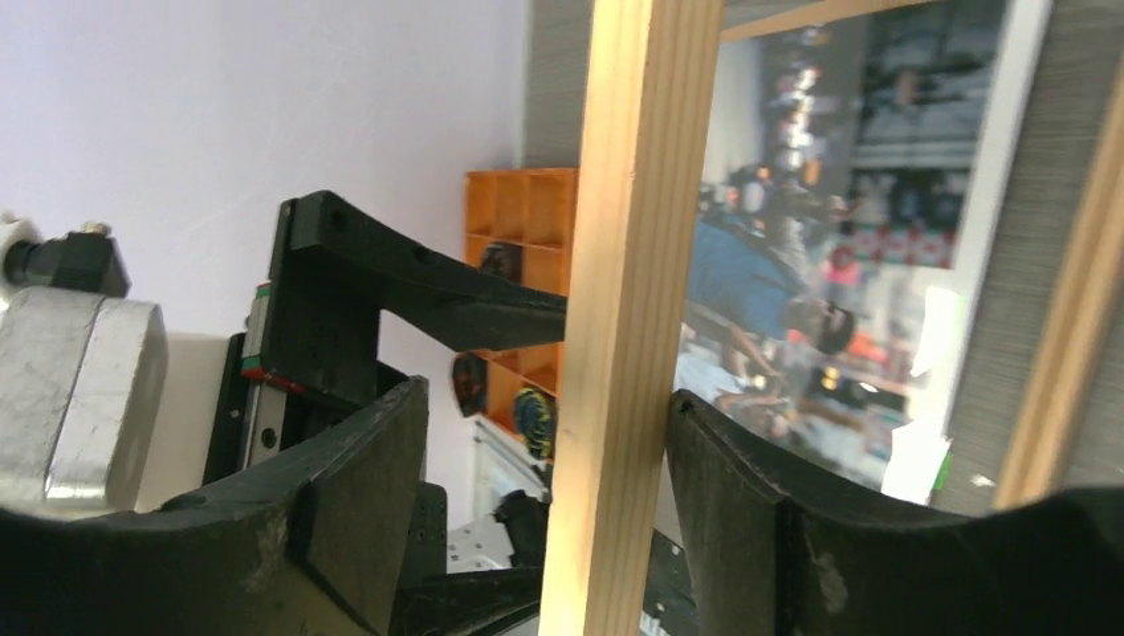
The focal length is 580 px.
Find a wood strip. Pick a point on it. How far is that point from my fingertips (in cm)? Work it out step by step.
Where the fingertips would meet: at (543, 395), depth ≈ 14.9 cm
Wood strip: at (654, 49), depth ≈ 11.5 cm
Forward = object depth - fingertip depth = 11.5 - 14.9 = -3.4 cm
Right of the fingertips ≈ 2.3 cm
Down from the fingertips ≈ -7.4 cm
Distance = sqrt(forward^2 + right^2 + down^2) = sqrt((-3.4)^2 + 2.3^2 + (-7.4)^2) = 8.5 cm
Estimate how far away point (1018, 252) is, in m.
0.335
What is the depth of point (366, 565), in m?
0.099
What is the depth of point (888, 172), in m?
0.388
